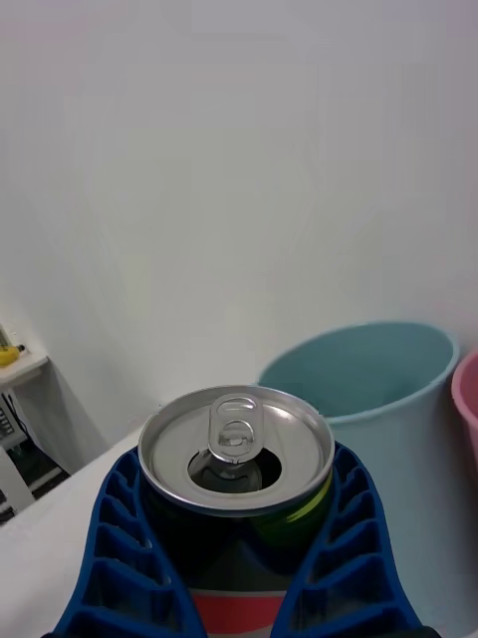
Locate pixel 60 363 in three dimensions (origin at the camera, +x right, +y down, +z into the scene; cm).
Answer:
(-55.6, 13.2, 124.3)

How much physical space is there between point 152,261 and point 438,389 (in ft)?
1.604

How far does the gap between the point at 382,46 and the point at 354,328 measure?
23.2 cm

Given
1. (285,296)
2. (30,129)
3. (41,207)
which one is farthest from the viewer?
(41,207)

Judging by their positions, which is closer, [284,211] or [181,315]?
[284,211]

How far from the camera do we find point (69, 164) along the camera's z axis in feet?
2.276

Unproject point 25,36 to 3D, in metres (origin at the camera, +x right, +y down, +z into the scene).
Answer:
(-0.338, -0.461, 0.625)

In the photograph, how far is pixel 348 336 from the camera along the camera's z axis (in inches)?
15.06

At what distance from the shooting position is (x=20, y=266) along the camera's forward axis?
112.5 centimetres

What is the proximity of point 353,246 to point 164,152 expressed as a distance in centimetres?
28.4

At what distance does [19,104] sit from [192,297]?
20.63 inches

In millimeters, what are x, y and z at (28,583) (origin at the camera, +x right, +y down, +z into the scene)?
(-290, 368, 543)

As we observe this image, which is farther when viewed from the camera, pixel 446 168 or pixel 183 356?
pixel 183 356

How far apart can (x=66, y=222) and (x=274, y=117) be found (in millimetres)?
575

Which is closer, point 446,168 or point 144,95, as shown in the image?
point 446,168

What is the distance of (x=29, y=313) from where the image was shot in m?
1.262

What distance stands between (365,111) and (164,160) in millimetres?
283

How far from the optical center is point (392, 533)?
27.9 centimetres

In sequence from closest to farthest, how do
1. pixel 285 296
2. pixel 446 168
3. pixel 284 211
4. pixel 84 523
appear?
pixel 446 168
pixel 284 211
pixel 285 296
pixel 84 523

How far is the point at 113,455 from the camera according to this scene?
0.821 meters

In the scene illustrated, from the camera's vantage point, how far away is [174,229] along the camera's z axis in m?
0.561

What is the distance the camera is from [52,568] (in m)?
0.555

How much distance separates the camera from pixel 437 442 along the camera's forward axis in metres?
0.258
